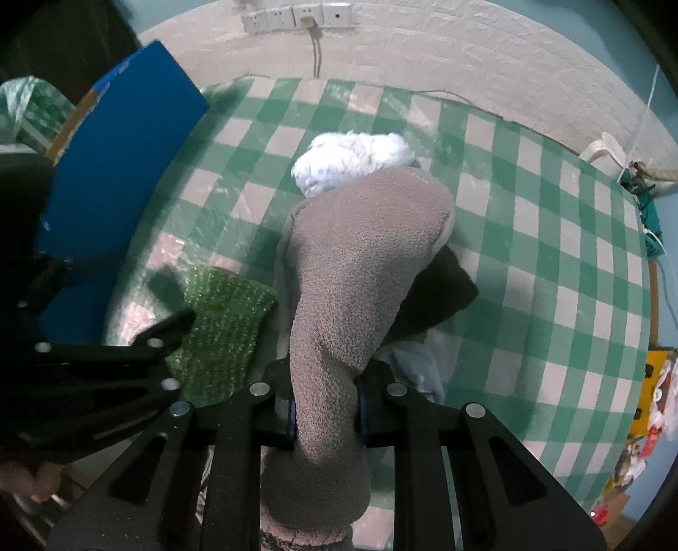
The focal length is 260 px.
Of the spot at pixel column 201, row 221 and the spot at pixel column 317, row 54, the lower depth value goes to the spot at pixel column 201, row 221.
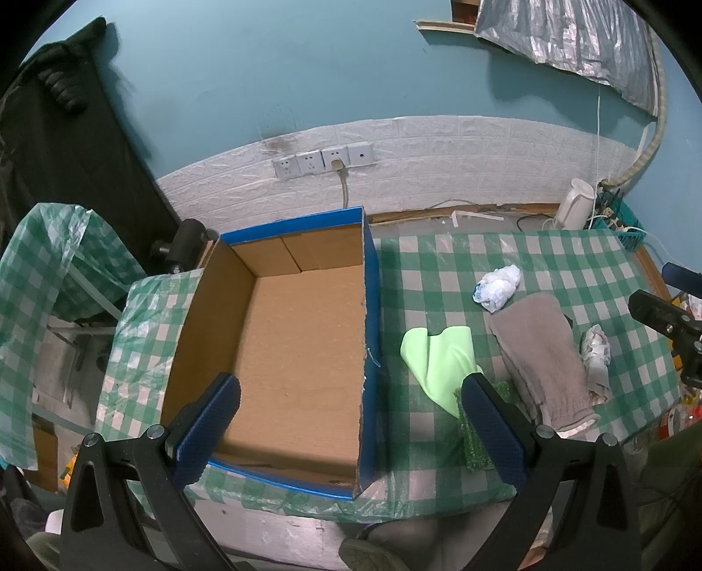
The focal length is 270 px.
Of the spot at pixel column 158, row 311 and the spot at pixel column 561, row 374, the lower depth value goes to the spot at pixel column 561, row 374.
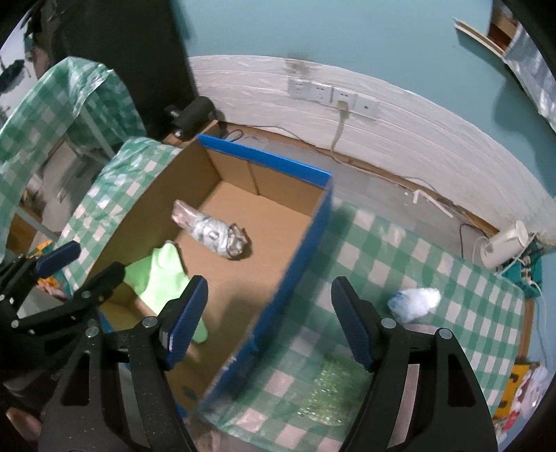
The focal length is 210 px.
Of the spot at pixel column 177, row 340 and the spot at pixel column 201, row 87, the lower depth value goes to the spot at pixel column 177, row 340.
